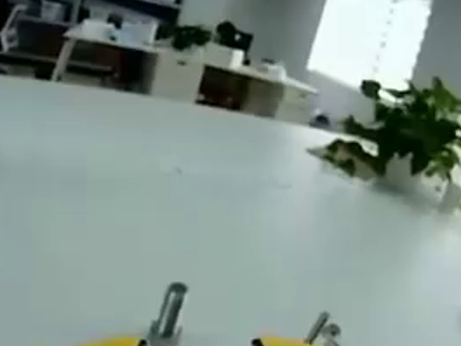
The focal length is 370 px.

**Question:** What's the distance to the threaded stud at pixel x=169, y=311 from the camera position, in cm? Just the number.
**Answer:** 30.4

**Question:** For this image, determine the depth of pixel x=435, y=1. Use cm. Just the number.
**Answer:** 283.5

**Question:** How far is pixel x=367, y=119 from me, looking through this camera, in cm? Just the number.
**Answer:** 357.0

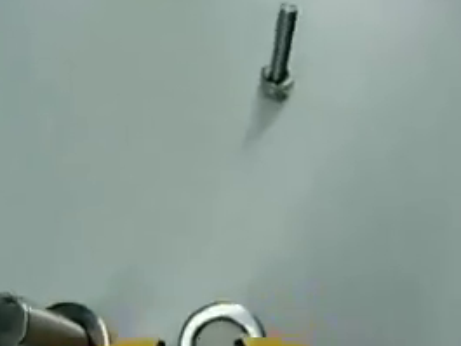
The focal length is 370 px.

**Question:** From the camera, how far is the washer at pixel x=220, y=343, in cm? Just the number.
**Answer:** 14.2

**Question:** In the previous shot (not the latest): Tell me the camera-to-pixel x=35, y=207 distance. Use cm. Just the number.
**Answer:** 44.7

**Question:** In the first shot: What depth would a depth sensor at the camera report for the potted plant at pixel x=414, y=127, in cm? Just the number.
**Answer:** 92.5

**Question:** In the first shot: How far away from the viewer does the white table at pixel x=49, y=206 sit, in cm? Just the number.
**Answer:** 46.0

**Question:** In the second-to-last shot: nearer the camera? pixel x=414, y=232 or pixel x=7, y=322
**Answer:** pixel x=7, y=322

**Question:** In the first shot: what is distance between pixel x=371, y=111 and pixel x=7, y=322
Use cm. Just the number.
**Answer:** 377.1

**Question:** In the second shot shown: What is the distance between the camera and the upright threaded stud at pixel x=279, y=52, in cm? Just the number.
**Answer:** 19.1

